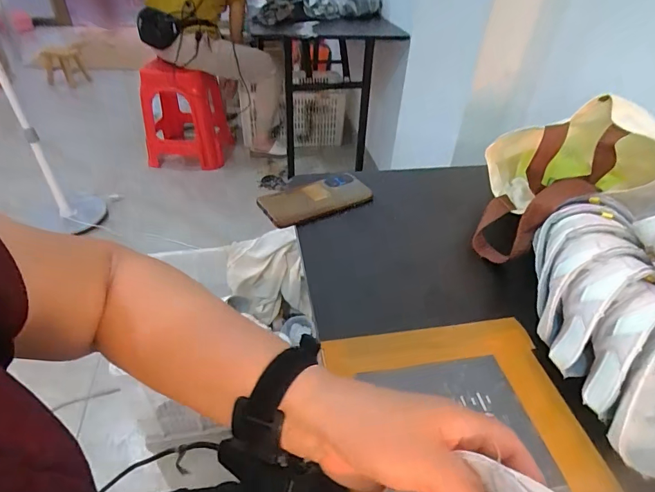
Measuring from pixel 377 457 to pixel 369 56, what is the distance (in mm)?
1613

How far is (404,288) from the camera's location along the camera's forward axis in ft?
1.562

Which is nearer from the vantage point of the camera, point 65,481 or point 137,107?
point 65,481

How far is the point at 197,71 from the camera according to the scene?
6.048 ft

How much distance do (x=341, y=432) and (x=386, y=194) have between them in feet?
1.407

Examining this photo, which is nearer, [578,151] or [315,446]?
[315,446]

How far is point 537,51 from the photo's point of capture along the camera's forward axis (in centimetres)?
93.4

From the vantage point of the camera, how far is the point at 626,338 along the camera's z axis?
328 millimetres

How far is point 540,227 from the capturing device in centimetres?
44.5

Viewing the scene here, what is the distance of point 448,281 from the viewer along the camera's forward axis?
507mm

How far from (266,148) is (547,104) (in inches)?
56.51

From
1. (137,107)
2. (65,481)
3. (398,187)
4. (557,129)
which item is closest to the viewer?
(65,481)

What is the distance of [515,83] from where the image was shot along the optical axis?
1008mm

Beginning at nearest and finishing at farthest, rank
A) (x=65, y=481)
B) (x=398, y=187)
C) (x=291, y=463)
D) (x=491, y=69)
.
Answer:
(x=65, y=481) → (x=291, y=463) → (x=398, y=187) → (x=491, y=69)

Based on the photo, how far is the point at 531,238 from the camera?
0.469m

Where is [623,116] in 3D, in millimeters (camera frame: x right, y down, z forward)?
(363, -159, 491)

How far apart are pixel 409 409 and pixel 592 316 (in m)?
0.211

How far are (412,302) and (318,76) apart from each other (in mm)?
2061

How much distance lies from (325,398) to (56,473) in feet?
0.499

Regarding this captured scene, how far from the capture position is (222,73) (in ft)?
6.099

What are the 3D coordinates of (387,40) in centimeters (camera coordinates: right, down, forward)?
(21.7, -75.1, 146.4)

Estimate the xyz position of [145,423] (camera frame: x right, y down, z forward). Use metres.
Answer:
(-0.443, 0.430, 0.973)

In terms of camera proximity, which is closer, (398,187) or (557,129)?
(557,129)
